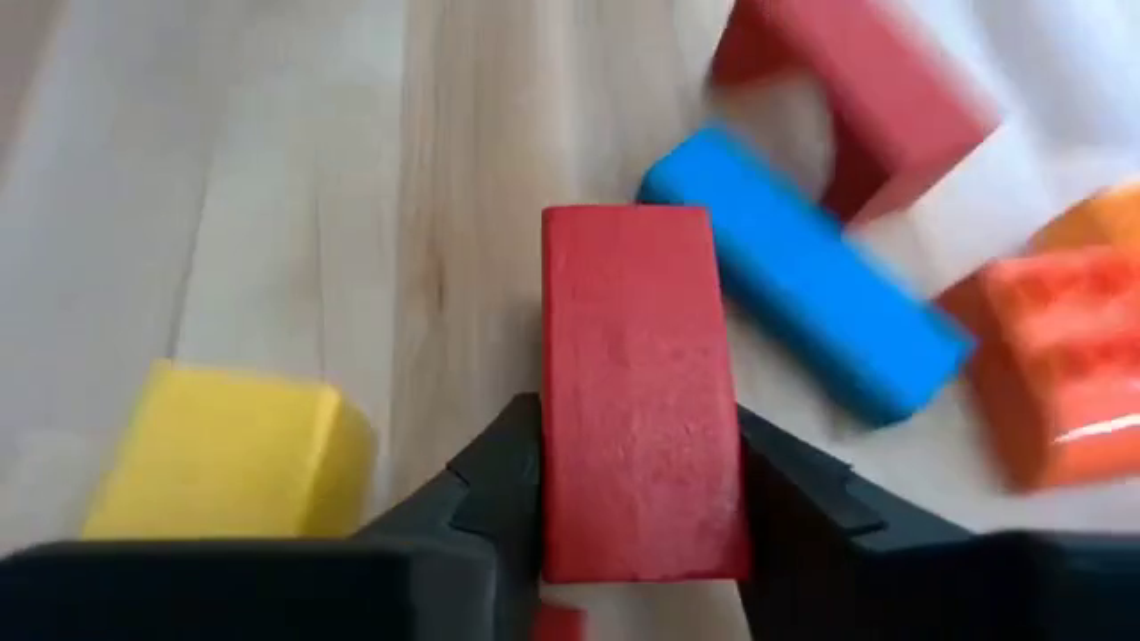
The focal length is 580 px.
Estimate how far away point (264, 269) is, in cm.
12.7
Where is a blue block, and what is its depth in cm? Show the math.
Location: (877, 344)
Edges: (659, 160), (933, 394)
Span in the image = √((933 − 659)² + (394 − 160)²) = 360 px
True span ≈ 7.5 cm
Distance from the camera = focal length × true span / span in the image = 580 × 7.5 / 360 = 12.1 cm
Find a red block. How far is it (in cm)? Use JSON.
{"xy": [643, 495], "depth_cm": 8.1}
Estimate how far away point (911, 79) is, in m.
0.128
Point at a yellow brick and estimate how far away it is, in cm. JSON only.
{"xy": [243, 463], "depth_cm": 8.4}
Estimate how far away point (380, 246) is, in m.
0.132
